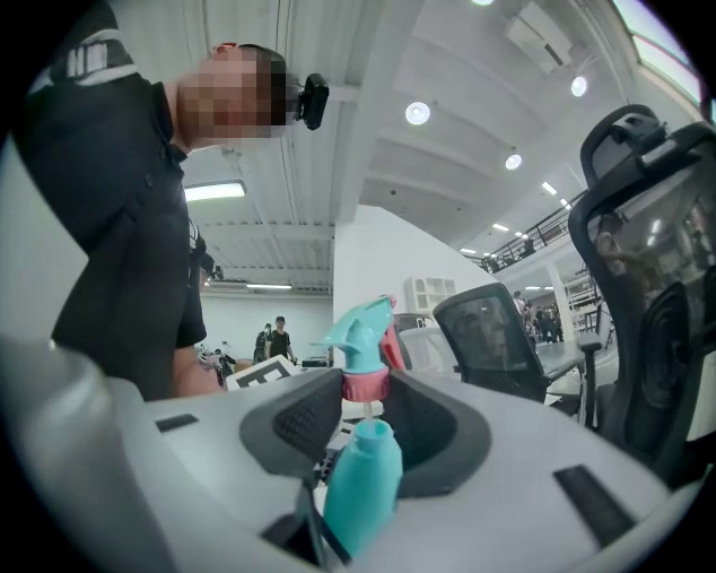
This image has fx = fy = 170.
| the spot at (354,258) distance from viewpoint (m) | 2.1 |
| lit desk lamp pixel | Not found. |
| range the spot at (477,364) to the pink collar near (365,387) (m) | 0.8 |
